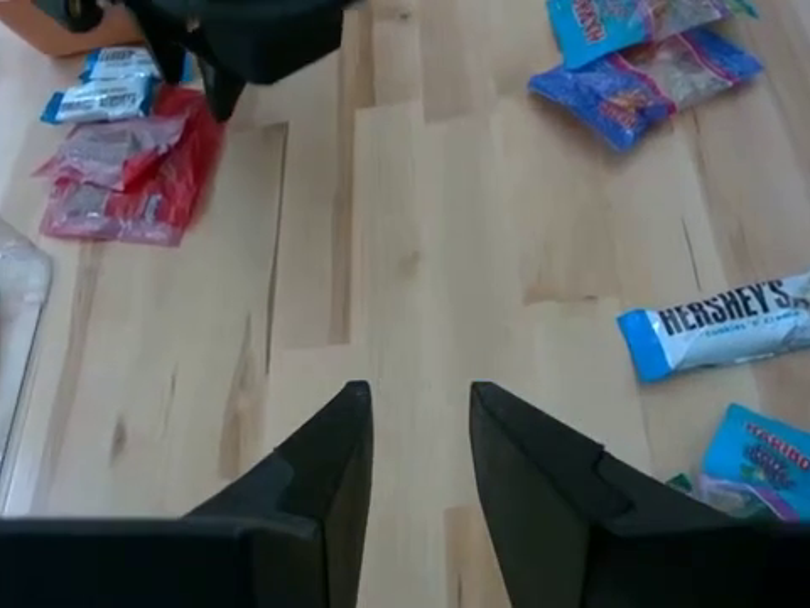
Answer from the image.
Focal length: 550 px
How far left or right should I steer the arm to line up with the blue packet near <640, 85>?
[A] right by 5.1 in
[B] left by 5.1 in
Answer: A
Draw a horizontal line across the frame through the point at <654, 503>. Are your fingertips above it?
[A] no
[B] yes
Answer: B
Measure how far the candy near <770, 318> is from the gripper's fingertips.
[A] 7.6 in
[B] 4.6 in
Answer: A
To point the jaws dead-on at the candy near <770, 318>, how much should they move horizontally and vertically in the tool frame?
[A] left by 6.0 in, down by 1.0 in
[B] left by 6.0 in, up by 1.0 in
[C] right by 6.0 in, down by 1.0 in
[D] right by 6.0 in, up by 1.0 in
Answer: C
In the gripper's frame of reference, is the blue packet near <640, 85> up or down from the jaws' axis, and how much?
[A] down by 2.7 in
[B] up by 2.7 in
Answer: B
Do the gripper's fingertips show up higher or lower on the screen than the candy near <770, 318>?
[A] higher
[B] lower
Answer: B
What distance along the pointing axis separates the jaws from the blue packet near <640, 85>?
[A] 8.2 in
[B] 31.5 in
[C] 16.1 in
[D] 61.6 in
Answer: A
